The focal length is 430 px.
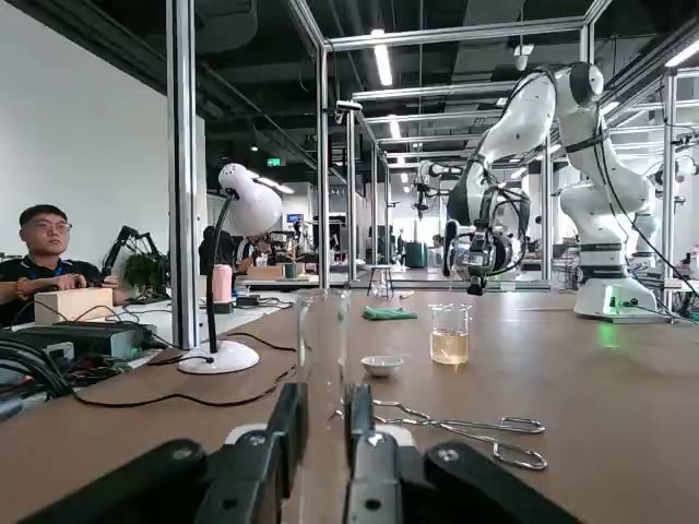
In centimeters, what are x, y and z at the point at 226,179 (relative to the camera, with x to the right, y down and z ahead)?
(-21.9, -15.5, 74.3)

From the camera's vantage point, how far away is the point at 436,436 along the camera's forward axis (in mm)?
452

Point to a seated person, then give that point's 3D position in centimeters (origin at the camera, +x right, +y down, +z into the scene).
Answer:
(38,255), at (-146.9, -5.6, 197.3)

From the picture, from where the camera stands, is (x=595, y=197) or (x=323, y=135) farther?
(x=323, y=135)

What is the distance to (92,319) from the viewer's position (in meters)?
1.337

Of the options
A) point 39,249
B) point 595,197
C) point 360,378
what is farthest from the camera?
point 39,249

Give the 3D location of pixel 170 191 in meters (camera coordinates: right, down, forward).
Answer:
(-0.355, -0.150, 0.830)

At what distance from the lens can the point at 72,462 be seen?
404 millimetres

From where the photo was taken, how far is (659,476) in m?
0.367

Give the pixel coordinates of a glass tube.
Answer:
(324, 350)

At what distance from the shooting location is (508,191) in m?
0.960

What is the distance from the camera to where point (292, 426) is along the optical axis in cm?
12.5

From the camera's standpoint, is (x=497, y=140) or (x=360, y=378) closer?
(x=360, y=378)

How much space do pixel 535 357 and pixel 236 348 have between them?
548 millimetres

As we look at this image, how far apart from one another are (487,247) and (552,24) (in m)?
1.349

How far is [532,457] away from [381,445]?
0.366 meters

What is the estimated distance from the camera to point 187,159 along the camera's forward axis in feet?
2.712

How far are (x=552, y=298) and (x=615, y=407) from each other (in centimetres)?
117.4

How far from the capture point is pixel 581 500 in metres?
0.334
